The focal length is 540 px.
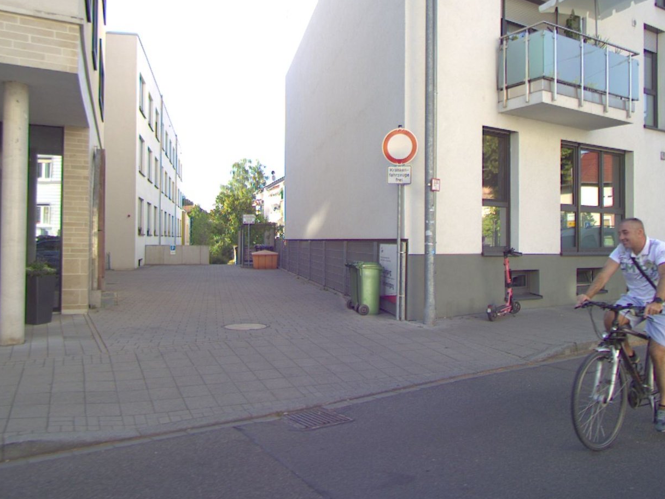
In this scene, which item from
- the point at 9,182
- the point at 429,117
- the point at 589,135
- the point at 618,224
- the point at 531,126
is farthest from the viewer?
the point at 618,224

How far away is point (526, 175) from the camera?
11.2 meters

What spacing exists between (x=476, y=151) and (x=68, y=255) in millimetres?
7780

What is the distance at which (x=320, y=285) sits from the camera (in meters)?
15.8

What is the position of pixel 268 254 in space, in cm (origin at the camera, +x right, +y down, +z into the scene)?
(-342, 25, 2860)

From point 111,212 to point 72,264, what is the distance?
16379 millimetres

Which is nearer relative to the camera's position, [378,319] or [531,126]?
[378,319]

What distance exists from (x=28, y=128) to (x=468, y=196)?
7779 mm

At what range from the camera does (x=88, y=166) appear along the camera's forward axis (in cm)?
1175

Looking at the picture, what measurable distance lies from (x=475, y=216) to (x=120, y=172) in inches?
764

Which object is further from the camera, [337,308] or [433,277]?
[337,308]

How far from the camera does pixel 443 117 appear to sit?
9828 millimetres

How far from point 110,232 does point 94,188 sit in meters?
15.1

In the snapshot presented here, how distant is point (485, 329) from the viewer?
9.40 metres

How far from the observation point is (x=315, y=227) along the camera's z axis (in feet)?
55.3

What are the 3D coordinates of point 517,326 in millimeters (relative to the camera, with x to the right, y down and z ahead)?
(3184, 1276, 9675)

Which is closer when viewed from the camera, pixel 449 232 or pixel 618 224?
pixel 449 232

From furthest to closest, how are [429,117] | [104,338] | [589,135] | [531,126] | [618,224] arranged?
1. [618,224]
2. [589,135]
3. [531,126]
4. [429,117]
5. [104,338]

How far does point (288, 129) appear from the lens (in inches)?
888

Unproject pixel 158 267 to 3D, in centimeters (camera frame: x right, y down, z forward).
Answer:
(-951, 93, 2892)

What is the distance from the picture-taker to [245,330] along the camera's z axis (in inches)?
368

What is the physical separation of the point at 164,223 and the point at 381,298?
35472 mm

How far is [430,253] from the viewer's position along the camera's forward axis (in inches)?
361
